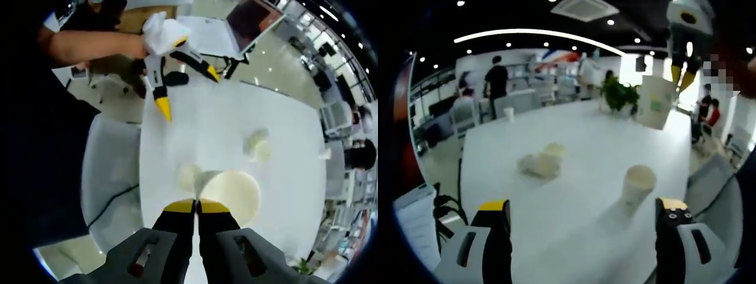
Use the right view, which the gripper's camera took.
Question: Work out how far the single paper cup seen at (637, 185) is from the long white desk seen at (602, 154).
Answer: ~269 mm

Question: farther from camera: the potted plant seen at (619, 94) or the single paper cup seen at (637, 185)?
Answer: the potted plant

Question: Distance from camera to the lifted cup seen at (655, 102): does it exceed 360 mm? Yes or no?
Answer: no

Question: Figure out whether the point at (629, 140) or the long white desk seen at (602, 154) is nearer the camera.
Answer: the long white desk seen at (602, 154)

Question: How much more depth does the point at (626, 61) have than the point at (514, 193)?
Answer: ~4315 mm

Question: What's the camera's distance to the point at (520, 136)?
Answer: ~640 mm

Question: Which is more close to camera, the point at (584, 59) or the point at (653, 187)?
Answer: the point at (653, 187)

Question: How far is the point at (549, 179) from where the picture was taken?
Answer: ~372 mm

